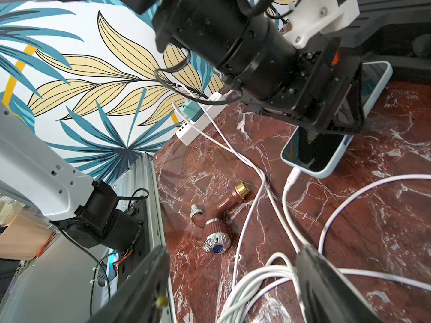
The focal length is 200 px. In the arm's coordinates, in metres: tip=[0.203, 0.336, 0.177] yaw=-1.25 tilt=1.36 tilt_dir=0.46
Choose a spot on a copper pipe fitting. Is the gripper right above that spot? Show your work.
Copper pipe fitting: pixel (217, 209)
Going straight down, the gripper lands at: (328, 322)
Error right in the image ~ -0.122 m
Error up in the image ~ 0.135 m
Image right, in the arm's axes = (cos(yaw), sin(yaw)) = (cos(-1.25), sin(-1.25)) = (0.315, -0.949)
Image up, in the arm's axes = (-sin(yaw), cos(yaw)) = (0.949, 0.315)
Move = error right * image right + error up * image up = -0.122 * (0.315, -0.949) + 0.135 * (0.949, 0.315) = (0.090, 0.158) m
Goal = tip + move = (0.203, 0.336) + (0.090, 0.158) = (0.293, 0.494) m
Length of the move = sqrt(0.090**2 + 0.158**2) = 0.182 m
Lined up (within 0.02 m)? 0.182 >= 0.02, so no
